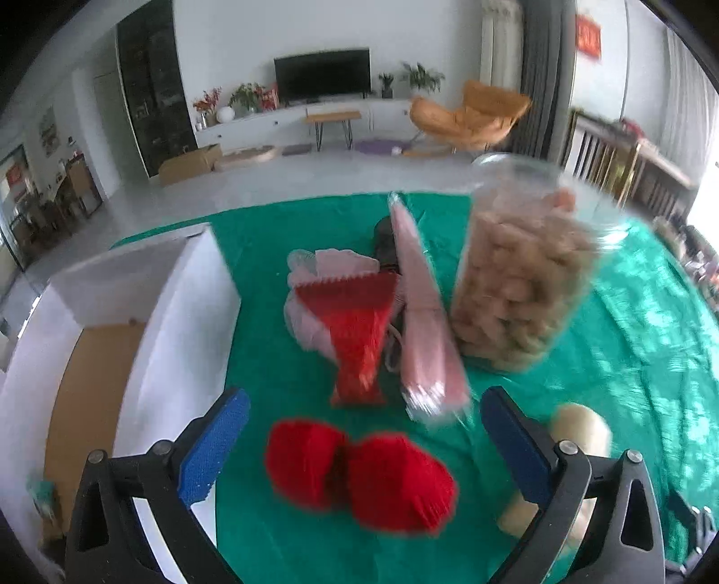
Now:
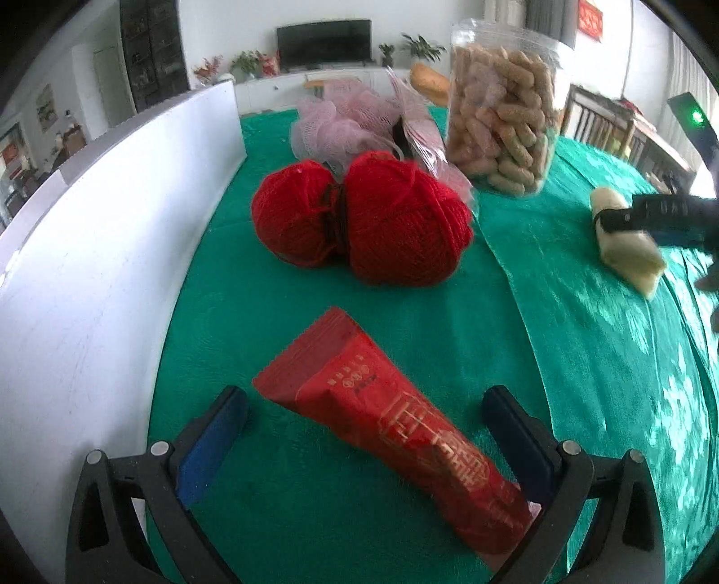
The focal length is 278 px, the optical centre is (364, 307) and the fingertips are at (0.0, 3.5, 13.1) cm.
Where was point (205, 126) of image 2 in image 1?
[190, 314]
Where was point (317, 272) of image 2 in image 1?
[318, 512]
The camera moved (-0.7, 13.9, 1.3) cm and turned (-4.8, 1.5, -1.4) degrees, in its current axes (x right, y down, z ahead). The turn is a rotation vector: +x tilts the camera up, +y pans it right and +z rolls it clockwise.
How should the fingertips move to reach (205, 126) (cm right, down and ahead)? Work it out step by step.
Match in image 1: (190, 314)
Lens distortion: too large to triangulate
Estimated depth ≈ 15.5 cm
Right of the camera ≈ -12.4 cm
Down from the camera ≈ -14.1 cm
Offset = (right, down, depth) - fingertips = (-12.4, -14.1, 15.5) - (0.0, 3.5, 13.1) = (-12.4, -17.6, 2.4) cm
Between the fingers? no
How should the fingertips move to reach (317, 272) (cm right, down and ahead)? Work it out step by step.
Match in image 1: (318, 512)
Lens distortion: too large to triangulate
Estimated depth ≈ 15.0 cm
Right of the camera = (x - centre x) * depth / focal length = (317 - 364) * 15.0 / 278 = -2.5 cm
Down from the camera = (y - centre y) * depth / focal length = (272 - 307) * 15.0 / 278 = -1.9 cm
Offset = (right, down, depth) - fingertips = (-2.5, -1.9, 15.0) - (0.0, 3.5, 13.1) = (-2.5, -5.4, 1.9) cm
Between the fingers? no
